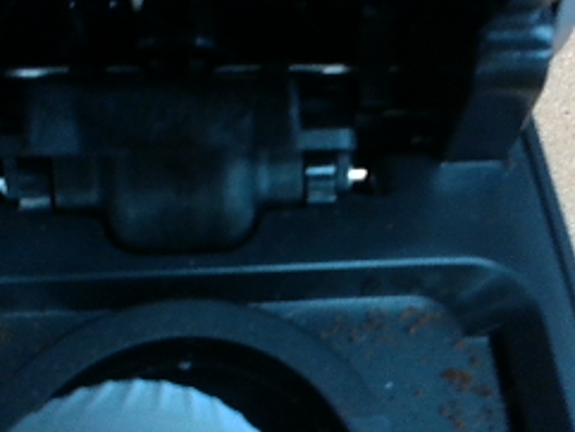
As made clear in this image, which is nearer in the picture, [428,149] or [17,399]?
[17,399]

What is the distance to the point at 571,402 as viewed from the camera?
100mm

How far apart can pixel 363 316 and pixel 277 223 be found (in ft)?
0.065

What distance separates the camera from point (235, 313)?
105mm

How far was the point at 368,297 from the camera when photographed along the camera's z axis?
4.55 inches

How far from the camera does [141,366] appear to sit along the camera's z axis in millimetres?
106

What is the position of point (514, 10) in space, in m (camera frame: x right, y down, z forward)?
(0.028, -0.025, 0.089)

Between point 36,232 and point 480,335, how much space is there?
0.226 feet

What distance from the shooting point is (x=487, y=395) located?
109 mm

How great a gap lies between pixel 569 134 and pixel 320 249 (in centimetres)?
39.4

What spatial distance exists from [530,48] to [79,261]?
71 millimetres

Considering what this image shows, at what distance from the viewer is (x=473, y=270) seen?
11.1 centimetres

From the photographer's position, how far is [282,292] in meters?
0.112

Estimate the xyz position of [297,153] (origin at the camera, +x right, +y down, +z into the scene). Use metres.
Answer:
(0.001, -0.009, 0.110)

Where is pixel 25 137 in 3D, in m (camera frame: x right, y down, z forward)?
(-0.029, -0.009, 0.082)

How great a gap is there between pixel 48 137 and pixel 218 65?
4.2cm

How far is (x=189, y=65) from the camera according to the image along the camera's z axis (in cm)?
11.3

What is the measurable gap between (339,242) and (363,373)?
2.0cm

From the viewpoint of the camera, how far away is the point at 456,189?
0.379 ft
